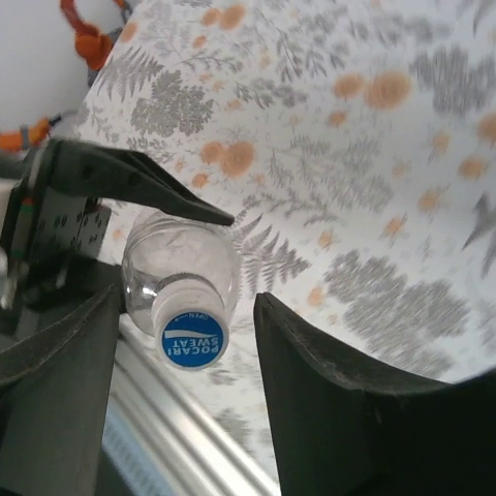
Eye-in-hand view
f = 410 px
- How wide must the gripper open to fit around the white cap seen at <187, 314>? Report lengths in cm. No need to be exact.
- Around 3 cm, I'd say.
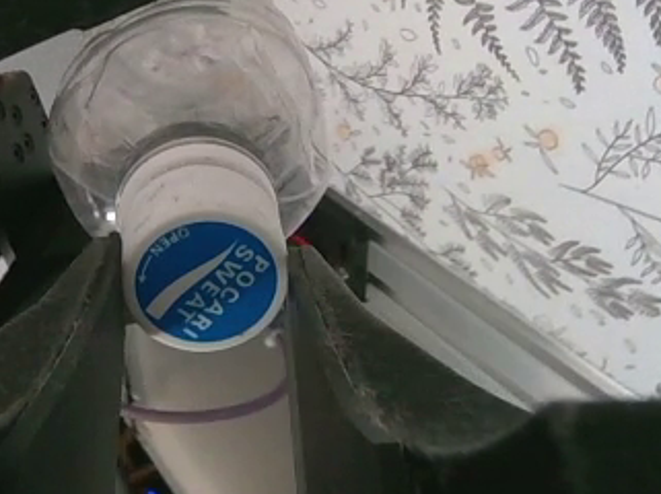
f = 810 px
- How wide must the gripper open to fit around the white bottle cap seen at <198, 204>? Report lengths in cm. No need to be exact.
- Around 3 cm, I'd say.
